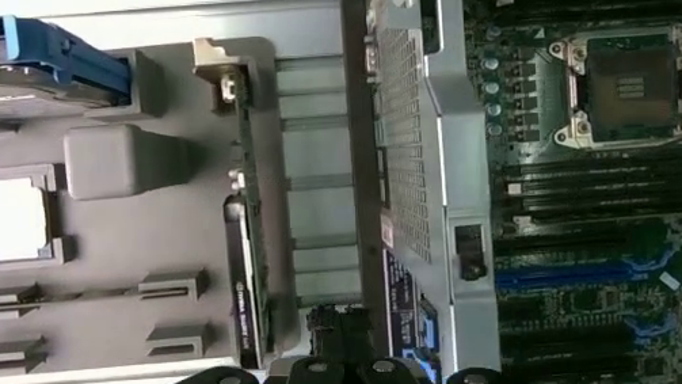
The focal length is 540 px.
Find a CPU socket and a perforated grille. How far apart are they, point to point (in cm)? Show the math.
CPU socket: pixel (629, 78), depth ≈ 33.8 cm
Perforated grille: pixel (400, 50), depth ≈ 24.3 cm
Gap in the image plane ≈ 16.3 cm
Depth gap = 33.8 - 24.3 = 9.5 cm
Total distance = √(gap in the image plane² + depth gap²) = √(16.3² + 9.5²) = 18.9 cm
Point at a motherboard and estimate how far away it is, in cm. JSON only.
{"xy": [608, 50], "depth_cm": 33.6}
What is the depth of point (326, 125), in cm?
35.5
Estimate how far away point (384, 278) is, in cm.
34.3
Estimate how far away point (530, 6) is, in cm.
33.4
